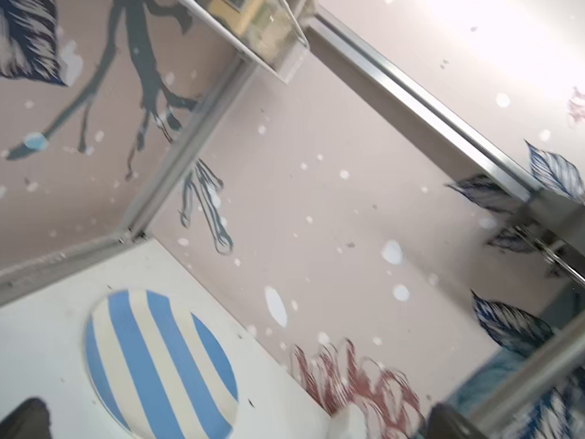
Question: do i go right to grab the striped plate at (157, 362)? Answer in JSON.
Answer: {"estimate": false}

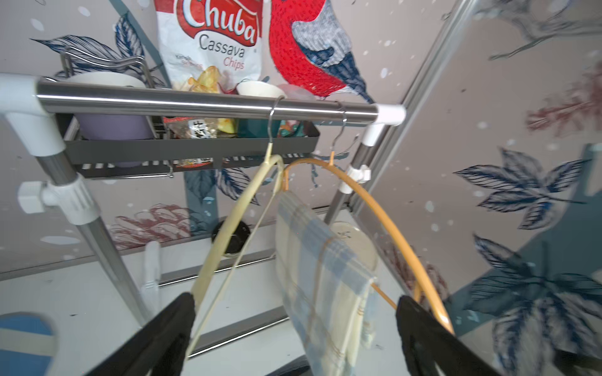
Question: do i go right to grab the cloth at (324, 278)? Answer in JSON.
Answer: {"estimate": true}

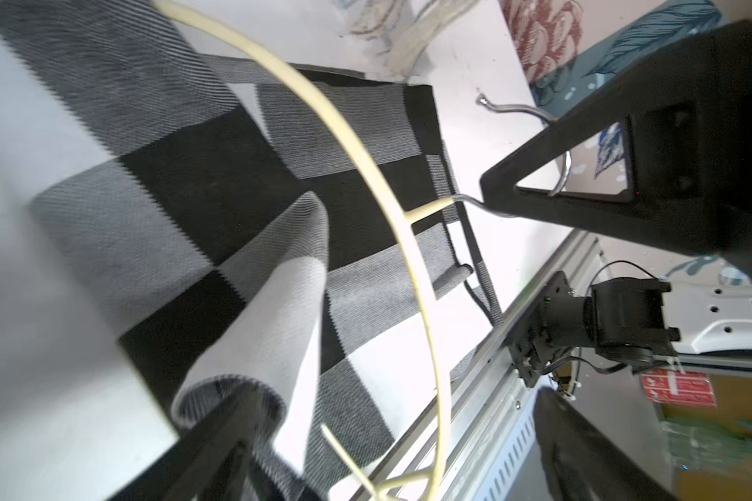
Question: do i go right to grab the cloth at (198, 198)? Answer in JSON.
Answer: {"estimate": false}

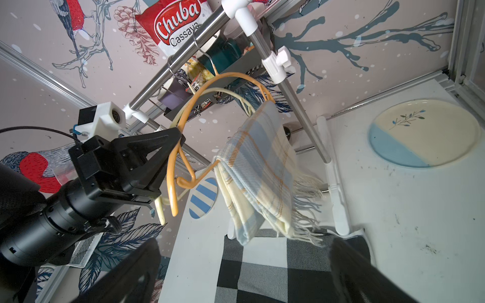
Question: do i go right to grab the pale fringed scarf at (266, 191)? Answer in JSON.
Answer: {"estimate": true}

